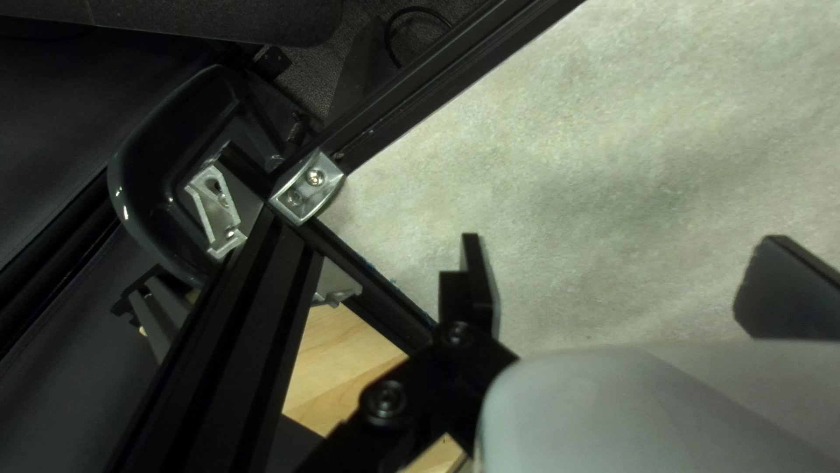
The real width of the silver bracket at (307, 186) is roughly 0.9 inches.
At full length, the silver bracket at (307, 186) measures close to 1.4 inches.
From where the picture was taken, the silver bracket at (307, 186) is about 8.9 inches away.
